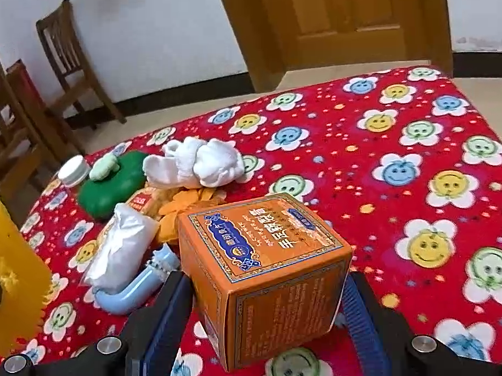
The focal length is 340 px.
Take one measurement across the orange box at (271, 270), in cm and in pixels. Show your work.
True size ~ 5.8 cm
Opposite edges: (245, 201), (299, 345)
Apparent size = sqrt((299 - 245)**2 + (345 - 201)**2) = 154 px
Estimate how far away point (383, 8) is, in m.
1.367
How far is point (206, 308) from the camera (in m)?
0.106
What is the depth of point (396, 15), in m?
1.373
